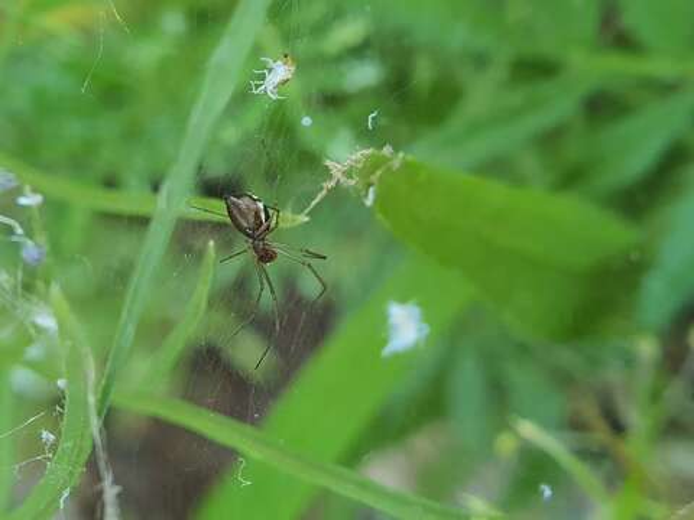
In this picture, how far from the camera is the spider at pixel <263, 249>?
The depth is 108 mm.
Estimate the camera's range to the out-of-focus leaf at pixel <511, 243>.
Looks like 129 mm.
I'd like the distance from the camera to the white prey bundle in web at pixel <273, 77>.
Estimated at 108 mm.
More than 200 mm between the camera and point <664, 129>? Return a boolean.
False
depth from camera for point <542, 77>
140 mm.
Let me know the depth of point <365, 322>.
Somewhere near 127 mm.
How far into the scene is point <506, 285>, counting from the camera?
130 mm from the camera.
